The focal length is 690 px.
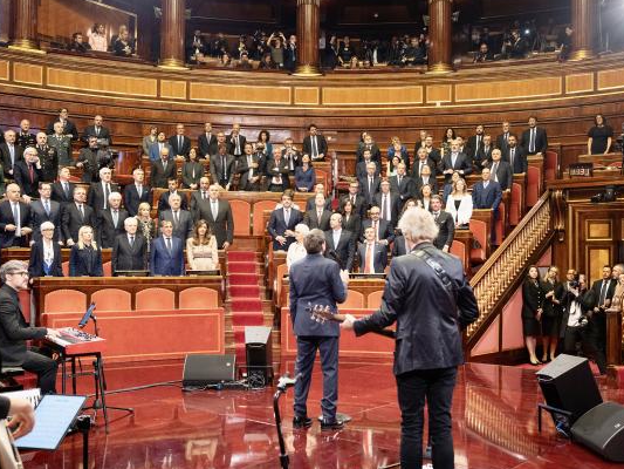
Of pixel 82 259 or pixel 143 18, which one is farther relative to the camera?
pixel 143 18

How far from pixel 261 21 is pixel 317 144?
4.85 meters

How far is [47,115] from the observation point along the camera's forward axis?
11.5m

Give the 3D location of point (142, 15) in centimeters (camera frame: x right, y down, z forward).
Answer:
(-350, -450, 1442)

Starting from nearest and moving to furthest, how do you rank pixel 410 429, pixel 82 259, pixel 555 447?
1. pixel 410 429
2. pixel 555 447
3. pixel 82 259

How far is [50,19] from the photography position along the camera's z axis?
13344 millimetres

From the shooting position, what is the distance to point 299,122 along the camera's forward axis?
42.4ft

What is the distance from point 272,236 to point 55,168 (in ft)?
9.64

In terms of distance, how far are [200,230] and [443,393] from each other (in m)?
5.12

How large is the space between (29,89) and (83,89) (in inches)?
34.7

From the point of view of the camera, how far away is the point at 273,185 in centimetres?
1010

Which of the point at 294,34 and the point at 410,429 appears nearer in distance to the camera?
the point at 410,429

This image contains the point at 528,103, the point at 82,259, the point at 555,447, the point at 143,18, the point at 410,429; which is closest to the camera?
the point at 410,429

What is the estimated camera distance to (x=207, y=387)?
560cm

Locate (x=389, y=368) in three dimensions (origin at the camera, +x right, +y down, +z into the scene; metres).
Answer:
(0.74, 1.28, 6.61)

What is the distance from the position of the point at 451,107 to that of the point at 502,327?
575 cm

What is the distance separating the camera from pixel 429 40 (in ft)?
43.0

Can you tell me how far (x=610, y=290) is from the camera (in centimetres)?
723

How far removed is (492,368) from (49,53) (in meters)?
9.04

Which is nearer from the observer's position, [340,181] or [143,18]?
[340,181]

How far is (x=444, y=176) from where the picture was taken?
995 centimetres

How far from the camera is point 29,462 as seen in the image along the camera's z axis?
12.0ft

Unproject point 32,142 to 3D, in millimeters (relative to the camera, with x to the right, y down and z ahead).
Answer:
(-3600, -1183, 9031)
